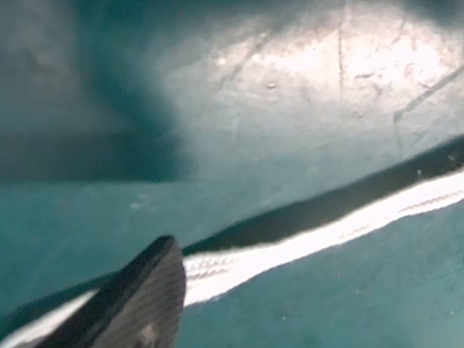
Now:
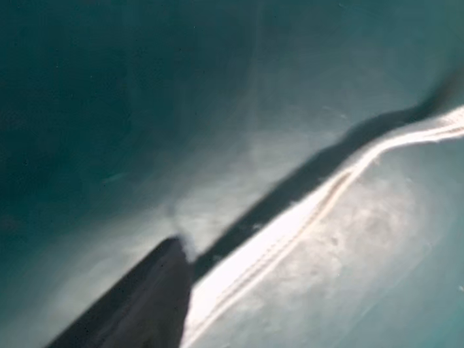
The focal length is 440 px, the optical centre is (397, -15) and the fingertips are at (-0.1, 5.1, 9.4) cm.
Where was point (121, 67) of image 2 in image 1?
out of view
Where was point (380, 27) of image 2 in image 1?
out of view
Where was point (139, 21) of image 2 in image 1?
out of view
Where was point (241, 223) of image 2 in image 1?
[443, 150]
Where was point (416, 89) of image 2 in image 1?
out of view
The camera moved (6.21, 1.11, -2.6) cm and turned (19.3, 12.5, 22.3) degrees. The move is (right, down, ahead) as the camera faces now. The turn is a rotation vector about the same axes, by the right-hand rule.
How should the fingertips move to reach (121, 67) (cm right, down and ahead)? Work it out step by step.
Same point in image 1: out of view, so can't triangulate
Estimated depth ≈ 12.0 cm
Right of the camera ≈ -7.5 cm
Down from the camera ≈ 2.0 cm
From the fingertips = (right, down, depth) − fingertips = (-7.5, 2.0, 12.0) − (-0.1, 5.1, 9.4) = (-7.4, -3.1, 2.6) cm
Between the fingers? no
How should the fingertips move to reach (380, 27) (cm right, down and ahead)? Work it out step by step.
Same point in image 1: out of view, so can't triangulate
Estimated depth ≈ 16.9 cm
Right of the camera = (x − centre x) × depth ÷ focal length = (380 − 397) × 16.9 ÷ 440 = -0.7 cm
Down from the camera = (y − centre y) × depth ÷ focal length = (27 − (-15)) × 16.9 ÷ 440 = 1.6 cm
From the fingertips = (right, down, depth) − fingertips = (-0.7, 1.6, 16.9) − (-0.1, 5.1, 9.4) = (-0.6, -3.5, 7.5) cm
Between the fingers? no
